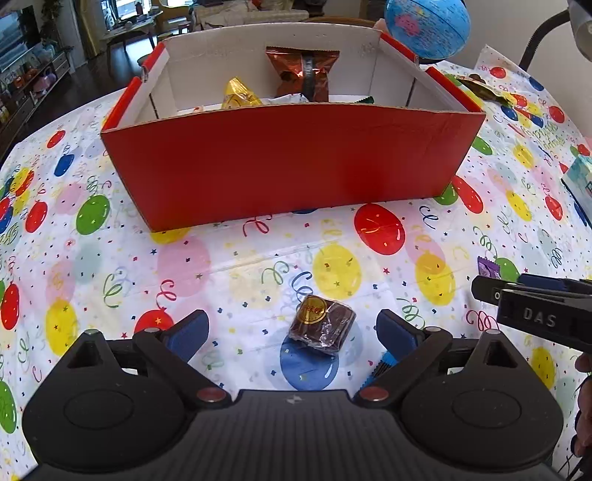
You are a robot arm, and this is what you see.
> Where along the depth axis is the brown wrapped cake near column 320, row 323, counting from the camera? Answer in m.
Roughly 0.161 meters.
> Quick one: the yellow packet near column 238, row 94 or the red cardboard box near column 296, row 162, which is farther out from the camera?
The yellow packet is further away.
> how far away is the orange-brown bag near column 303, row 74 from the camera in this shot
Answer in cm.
The orange-brown bag near column 303, row 74 sits about 27.1 centimeters away.
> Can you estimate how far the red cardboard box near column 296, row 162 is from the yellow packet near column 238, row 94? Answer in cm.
~16.1 centimeters
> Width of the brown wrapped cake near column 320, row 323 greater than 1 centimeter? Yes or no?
Yes.
